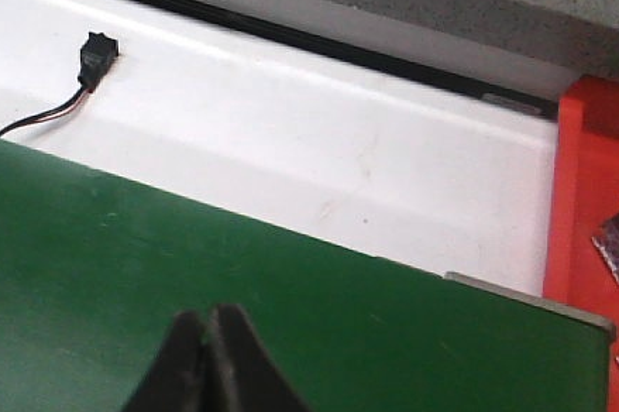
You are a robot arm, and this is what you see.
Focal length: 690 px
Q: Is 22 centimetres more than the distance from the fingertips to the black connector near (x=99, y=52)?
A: no
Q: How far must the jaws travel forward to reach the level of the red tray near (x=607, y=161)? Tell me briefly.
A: Looks like 30.9 centimetres.
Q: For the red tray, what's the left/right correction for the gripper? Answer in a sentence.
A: That's 25.1 centimetres to the right.
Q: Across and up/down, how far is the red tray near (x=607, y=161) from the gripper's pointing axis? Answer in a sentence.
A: Shift 25.1 centimetres to the right and 7.4 centimetres down.
